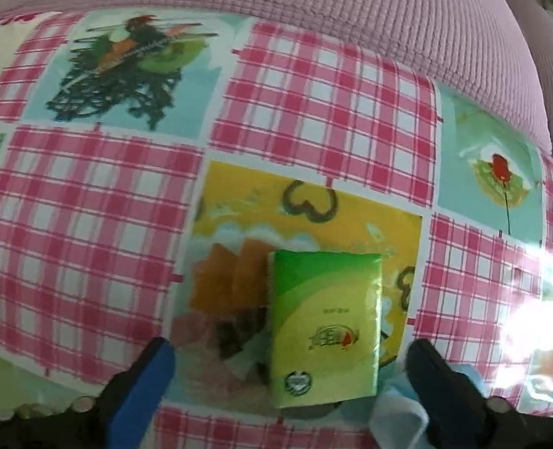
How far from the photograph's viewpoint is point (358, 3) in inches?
7.36

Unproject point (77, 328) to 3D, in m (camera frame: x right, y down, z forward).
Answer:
(-0.095, 0.046, 0.117)

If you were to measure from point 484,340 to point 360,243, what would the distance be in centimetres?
10.8

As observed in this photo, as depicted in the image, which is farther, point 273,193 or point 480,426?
point 273,193

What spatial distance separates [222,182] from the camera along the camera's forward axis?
14.0 centimetres

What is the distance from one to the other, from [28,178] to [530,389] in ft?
1.19

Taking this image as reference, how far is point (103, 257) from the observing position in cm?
12.5

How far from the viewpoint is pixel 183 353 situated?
0.12 meters

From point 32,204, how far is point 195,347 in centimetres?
11.2

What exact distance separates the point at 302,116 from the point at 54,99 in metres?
0.14

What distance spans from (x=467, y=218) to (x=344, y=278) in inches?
3.93

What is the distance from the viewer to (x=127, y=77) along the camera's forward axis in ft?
0.46

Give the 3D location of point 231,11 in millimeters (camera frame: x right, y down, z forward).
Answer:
(-32, -146, 171)

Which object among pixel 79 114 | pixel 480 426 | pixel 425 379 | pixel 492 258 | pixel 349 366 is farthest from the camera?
pixel 492 258

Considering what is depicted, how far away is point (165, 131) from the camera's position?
0.14 meters

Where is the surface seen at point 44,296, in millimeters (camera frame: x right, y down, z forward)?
(-114, 31, 115)

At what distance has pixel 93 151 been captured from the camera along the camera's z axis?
0.13 metres

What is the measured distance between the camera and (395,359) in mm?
139

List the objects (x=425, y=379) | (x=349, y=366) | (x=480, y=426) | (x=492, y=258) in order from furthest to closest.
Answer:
1. (x=492, y=258)
2. (x=349, y=366)
3. (x=425, y=379)
4. (x=480, y=426)

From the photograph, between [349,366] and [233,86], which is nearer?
[349,366]

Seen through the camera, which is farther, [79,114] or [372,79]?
[372,79]

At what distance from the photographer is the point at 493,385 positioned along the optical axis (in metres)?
0.14

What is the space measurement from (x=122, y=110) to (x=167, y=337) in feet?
0.38
